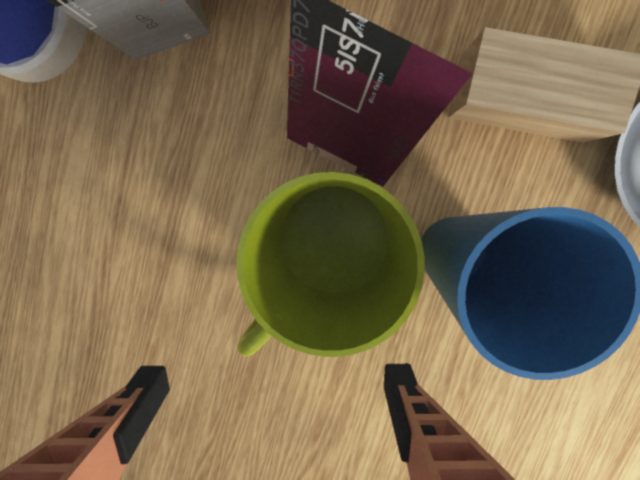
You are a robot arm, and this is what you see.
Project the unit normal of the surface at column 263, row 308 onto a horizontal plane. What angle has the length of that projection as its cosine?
0°

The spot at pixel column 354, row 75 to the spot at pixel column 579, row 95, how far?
13.8 centimetres

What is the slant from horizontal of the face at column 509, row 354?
85°

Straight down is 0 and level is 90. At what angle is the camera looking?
8°

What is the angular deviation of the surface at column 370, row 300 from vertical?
0°

